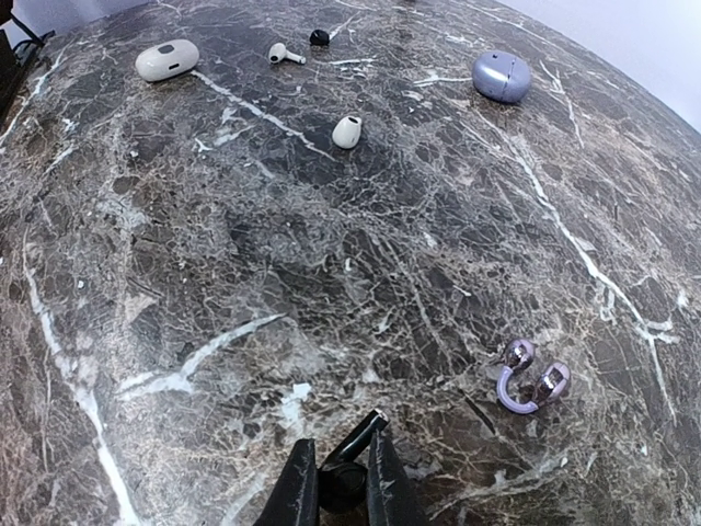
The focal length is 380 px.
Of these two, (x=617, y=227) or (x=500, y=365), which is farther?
(x=617, y=227)

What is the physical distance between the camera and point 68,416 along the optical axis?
0.365 feet

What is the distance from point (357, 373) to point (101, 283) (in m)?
0.121

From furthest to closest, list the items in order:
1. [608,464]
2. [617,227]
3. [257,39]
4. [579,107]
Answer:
1. [257,39]
2. [579,107]
3. [617,227]
4. [608,464]

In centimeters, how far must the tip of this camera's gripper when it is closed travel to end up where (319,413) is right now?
2.9

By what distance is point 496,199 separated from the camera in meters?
0.187

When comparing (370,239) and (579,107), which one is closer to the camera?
(370,239)

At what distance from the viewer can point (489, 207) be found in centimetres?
18.3

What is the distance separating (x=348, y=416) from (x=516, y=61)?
0.919 feet

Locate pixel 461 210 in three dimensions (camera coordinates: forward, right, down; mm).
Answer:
(180, 61, -27)

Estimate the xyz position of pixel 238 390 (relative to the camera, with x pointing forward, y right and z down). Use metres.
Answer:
(0.125, -0.036, 0.045)

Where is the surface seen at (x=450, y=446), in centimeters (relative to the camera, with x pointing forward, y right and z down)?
(11.5, 3.8, 6.3)

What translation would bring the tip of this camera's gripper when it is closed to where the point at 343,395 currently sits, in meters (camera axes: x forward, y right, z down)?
(0.032, 0.001, -0.006)

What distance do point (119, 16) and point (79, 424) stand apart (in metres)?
0.574

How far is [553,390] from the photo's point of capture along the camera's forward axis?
113 millimetres

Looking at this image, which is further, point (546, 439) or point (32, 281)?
point (32, 281)

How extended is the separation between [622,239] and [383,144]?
0.505 ft

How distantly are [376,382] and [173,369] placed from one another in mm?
75

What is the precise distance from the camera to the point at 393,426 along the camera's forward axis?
0.120m

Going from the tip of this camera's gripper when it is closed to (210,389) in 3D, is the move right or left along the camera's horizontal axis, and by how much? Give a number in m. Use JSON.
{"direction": "left", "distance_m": 0.047}

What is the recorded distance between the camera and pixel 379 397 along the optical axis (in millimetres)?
126

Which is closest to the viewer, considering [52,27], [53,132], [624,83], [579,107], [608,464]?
[608,464]

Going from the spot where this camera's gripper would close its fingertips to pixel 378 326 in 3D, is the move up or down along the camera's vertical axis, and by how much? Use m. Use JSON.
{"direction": "up", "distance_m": 0.028}

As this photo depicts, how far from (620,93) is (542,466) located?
41.0 centimetres

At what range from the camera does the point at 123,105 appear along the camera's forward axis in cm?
23.9

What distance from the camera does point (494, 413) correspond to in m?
0.122

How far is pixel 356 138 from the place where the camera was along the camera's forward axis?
201mm
